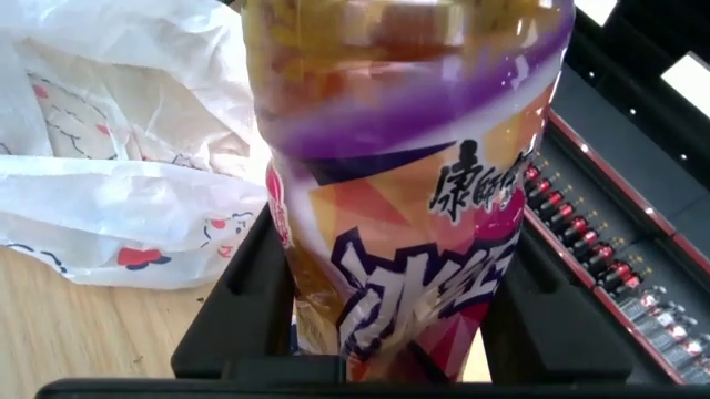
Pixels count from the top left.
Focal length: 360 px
Input: depth from camera for the surface at [104, 273]
Answer in metres. A rough figure will do.
Output: 0.19 m
Input: How far does the surface at [696, 357] lie from the point of view of this shot? Answer in metres. A rough figure will do.
Output: 1.37 m
Input: Say how far the surface at [104, 273] is from the surface at [20, 365]. Answer in metres. A rough figure will do.
Output: 0.05 m
Input: What distance separates the surface at [244, 198] from the camera? Answer in metres. A rough figure will do.
Output: 0.24 m
Input: How far from the camera would you say the surface at [119, 227] is? Answer in metres. A rough figure will do.
Output: 0.18 m
Input: Need depth of the surface at [156, 205] from the camera. Answer in metres. A rough figure will do.
Output: 0.19 m
Input: Give the depth of the surface at [20, 365] relative to the camera. Answer in metres. A rough figure will do.
Output: 0.15 m
Input: Distance of the surface at [687, 214] from the lens? Answer in metres. A rough figure will do.
Output: 1.68 m
